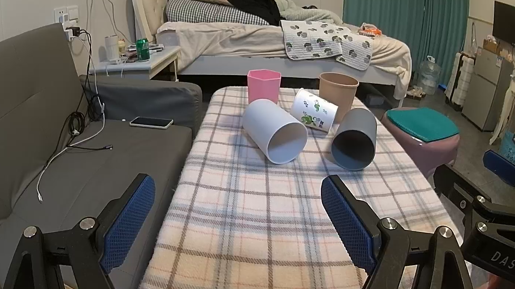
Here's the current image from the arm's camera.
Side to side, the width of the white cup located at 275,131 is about 65 millimeters.
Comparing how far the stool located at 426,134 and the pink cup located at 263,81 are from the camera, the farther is the stool.
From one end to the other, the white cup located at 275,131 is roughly 112 millimeters.
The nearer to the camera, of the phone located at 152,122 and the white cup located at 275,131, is the white cup.
